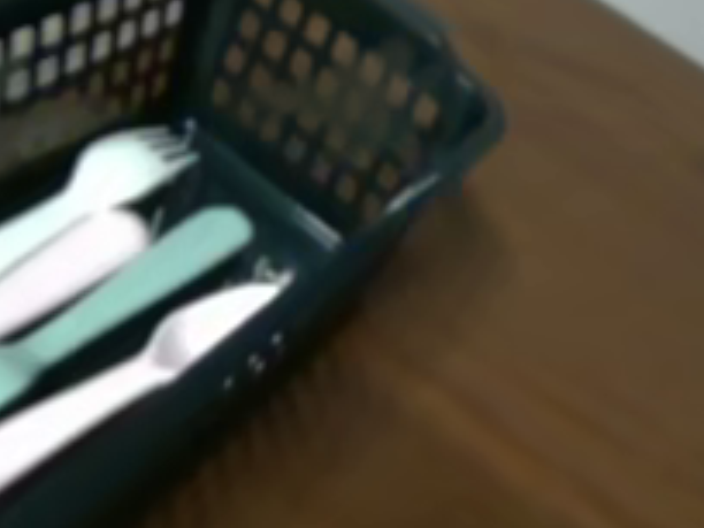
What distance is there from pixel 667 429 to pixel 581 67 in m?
0.229

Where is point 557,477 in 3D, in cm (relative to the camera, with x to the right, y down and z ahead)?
(7.2, 7.5, 38.6)

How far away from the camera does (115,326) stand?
34.7 centimetres

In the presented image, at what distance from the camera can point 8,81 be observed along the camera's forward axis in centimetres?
33.8

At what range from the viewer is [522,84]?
54.9 centimetres

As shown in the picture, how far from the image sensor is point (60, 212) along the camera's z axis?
0.373 m

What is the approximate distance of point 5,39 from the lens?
325 mm

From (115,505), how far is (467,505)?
0.115m

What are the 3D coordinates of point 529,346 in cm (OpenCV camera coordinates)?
(6.8, 3.2, 42.6)

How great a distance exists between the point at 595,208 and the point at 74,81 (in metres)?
0.242

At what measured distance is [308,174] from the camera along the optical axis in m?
0.414

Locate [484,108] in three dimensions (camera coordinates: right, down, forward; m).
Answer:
(0.044, -0.050, 0.367)

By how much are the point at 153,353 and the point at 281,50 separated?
0.406 ft

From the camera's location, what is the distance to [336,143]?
40.4cm

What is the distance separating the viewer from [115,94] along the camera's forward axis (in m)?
0.392

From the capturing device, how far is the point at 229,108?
0.421m

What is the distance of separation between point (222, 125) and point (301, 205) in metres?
0.043

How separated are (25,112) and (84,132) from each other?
3.7 centimetres
